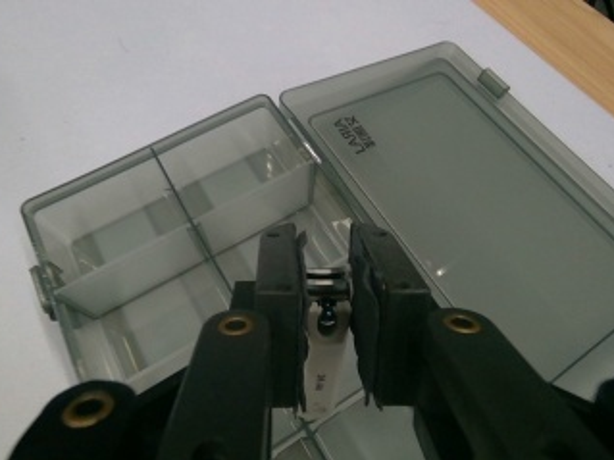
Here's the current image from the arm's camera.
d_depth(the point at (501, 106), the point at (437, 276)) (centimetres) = 4.7
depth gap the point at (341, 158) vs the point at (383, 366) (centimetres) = 15.5
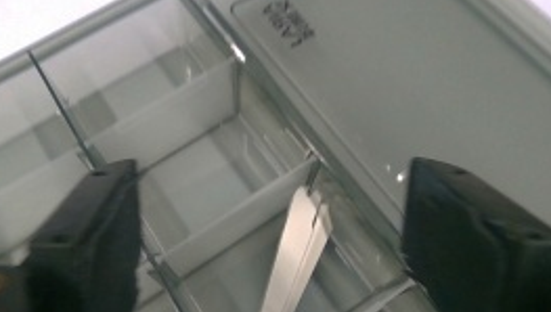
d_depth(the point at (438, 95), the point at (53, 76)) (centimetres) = 3.1
